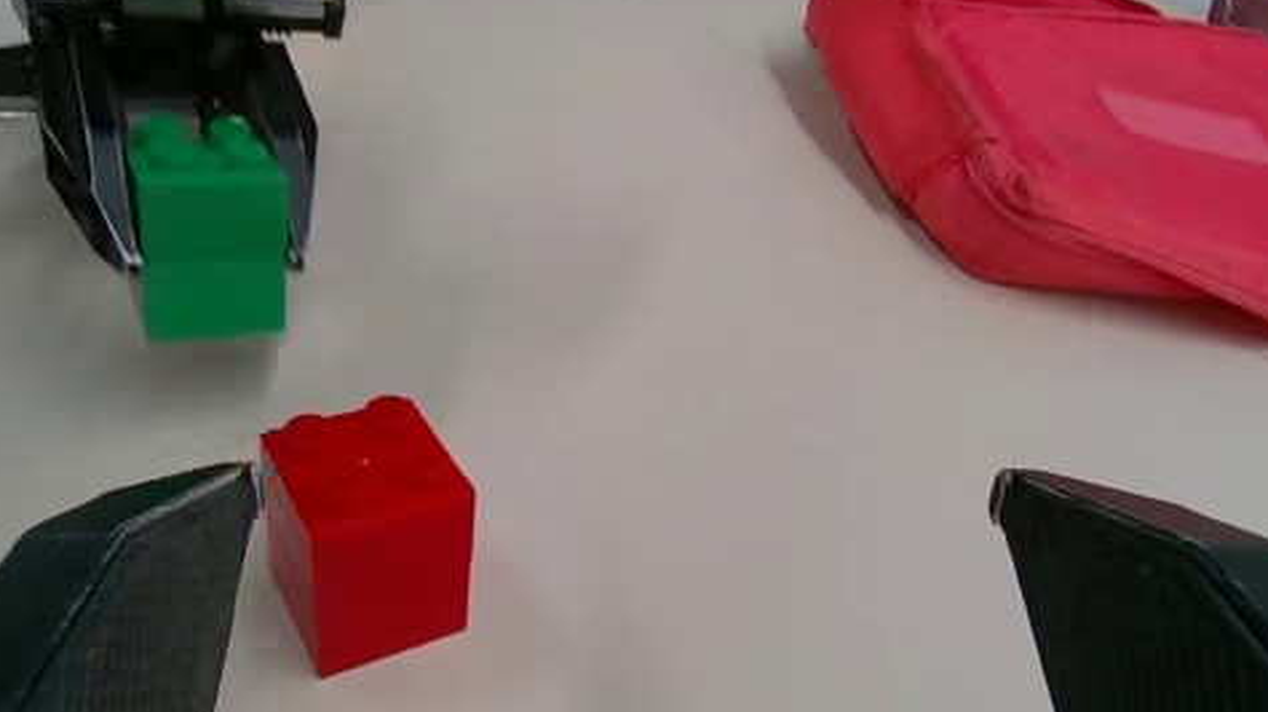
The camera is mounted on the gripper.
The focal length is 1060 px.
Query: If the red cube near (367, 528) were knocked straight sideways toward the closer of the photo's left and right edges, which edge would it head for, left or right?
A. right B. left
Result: B
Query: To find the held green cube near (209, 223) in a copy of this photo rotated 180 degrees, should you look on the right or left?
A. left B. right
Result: B
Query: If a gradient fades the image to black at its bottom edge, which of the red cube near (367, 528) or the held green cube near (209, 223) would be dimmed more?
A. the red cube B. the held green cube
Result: A
